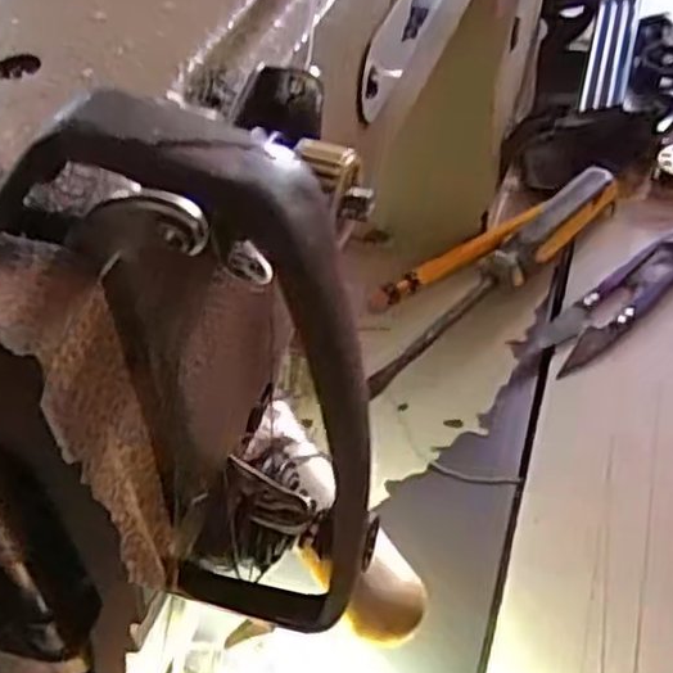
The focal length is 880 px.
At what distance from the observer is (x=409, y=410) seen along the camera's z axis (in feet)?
1.181

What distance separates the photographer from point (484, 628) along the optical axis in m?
0.299

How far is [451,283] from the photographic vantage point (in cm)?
40.8

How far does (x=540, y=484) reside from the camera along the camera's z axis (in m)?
0.336

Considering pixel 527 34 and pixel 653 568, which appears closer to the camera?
pixel 653 568

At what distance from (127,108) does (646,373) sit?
32.0 centimetres

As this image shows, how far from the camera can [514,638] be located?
0.295m

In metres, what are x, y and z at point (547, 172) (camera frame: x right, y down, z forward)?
(0.110, -0.086, 0.470)

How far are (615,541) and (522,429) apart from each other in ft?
0.177

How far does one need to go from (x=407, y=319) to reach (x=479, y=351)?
36mm

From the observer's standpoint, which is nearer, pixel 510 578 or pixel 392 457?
pixel 510 578

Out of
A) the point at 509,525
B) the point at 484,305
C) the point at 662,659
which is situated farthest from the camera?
the point at 484,305

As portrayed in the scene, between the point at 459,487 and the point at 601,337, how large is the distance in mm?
97

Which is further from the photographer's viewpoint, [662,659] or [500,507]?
[500,507]

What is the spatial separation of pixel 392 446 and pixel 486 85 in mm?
172

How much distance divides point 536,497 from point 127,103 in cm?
27.2

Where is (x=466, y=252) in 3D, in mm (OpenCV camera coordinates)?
(59, -39, 407)

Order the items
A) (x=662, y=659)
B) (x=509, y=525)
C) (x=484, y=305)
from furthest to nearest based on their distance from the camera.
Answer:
(x=484, y=305) → (x=509, y=525) → (x=662, y=659)

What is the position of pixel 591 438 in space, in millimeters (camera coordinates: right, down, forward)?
(97, 39, 350)

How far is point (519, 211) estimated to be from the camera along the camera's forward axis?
44.1cm

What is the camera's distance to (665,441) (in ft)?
1.152

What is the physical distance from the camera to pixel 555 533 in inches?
12.72

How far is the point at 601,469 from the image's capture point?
0.341 metres
